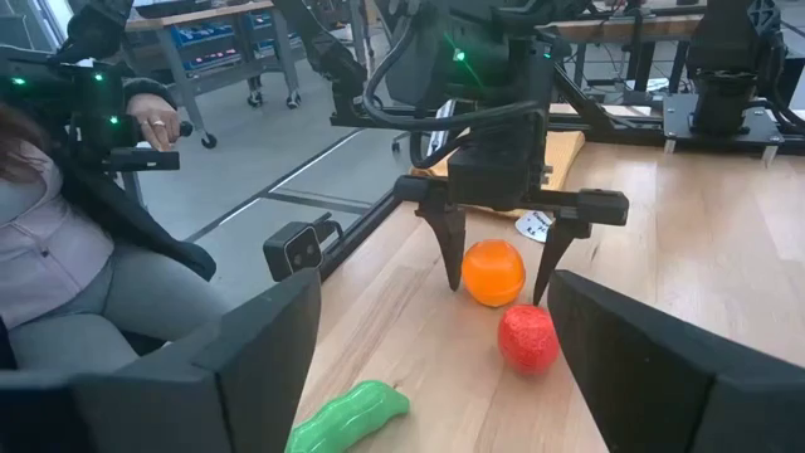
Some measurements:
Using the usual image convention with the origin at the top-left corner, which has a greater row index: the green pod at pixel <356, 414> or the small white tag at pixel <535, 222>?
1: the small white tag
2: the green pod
2
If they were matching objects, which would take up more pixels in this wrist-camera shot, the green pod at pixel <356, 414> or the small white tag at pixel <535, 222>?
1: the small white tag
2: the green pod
2
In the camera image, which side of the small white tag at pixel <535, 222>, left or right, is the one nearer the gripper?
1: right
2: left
2
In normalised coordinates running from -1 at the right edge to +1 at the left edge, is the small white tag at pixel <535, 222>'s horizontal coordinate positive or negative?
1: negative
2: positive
1
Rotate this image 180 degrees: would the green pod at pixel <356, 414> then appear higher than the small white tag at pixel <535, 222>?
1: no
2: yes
2
